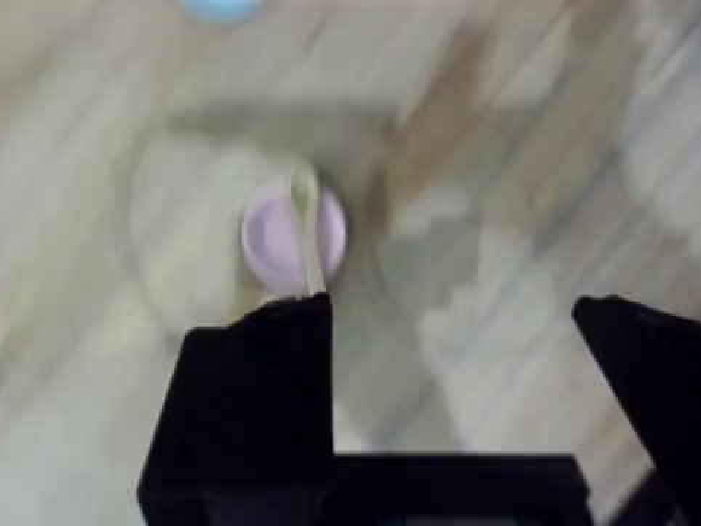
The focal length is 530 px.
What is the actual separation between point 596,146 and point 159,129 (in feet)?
1.130

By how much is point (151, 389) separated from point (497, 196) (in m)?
0.315

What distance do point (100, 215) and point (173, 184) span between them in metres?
0.059

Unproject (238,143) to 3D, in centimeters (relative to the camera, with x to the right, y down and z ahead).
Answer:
(-8.5, -9.0, 40.2)

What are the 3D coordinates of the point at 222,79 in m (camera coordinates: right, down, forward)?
(-0.095, -0.136, 0.394)

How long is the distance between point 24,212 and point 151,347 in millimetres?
136

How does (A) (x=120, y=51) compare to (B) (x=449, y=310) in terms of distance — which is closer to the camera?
(A) (x=120, y=51)

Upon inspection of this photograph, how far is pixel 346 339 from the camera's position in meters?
0.429

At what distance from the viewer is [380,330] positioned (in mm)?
433

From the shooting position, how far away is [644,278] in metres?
0.458

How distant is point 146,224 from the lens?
400mm

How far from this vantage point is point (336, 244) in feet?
1.346

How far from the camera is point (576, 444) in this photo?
0.465 m

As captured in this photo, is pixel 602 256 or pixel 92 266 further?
pixel 602 256

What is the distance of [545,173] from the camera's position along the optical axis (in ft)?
1.431

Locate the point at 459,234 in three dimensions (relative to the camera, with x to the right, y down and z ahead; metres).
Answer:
(0.088, -0.023, 0.433)

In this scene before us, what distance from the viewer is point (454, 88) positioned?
418 mm

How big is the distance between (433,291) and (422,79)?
0.166 m

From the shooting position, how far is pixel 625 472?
1.556ft

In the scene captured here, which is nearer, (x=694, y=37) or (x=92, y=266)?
(x=92, y=266)

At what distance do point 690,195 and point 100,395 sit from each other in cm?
50.7
